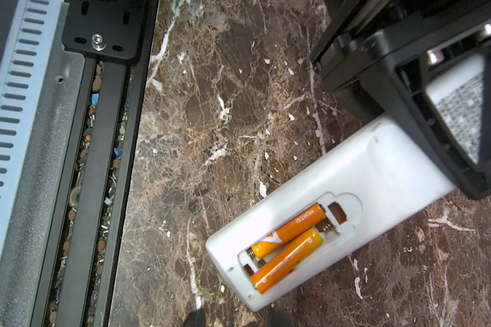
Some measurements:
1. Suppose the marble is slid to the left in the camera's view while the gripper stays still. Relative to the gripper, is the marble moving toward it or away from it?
Toward it
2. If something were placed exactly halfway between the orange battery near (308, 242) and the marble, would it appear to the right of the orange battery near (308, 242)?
Yes
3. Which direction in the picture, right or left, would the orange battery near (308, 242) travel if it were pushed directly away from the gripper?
Right
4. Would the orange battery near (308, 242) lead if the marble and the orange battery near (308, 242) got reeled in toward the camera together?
Yes
